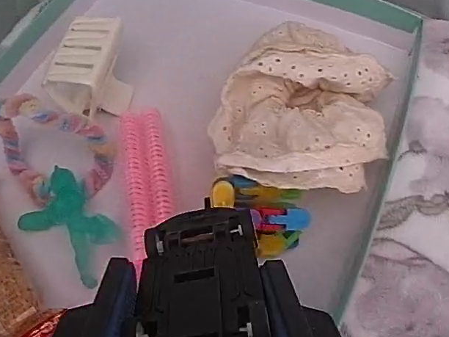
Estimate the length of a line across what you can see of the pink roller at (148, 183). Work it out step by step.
Real size ~ 2.3 cm
Edge pixels: (124, 187), (172, 181)
Size in the image = sqrt((172 - 124)**2 + (187 - 181)**2) = 48 px
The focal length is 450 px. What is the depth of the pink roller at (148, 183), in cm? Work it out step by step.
Distance = focal length * real size / size in the image = 450 * 2.3 / 48 = 21.6 cm
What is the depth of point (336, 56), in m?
0.202
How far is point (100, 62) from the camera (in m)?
0.224
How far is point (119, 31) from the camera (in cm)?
24.2
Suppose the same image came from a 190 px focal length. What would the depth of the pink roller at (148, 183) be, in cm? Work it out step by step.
Distance = focal length * real size / size in the image = 190 * 2.3 / 48 = 9.1 cm
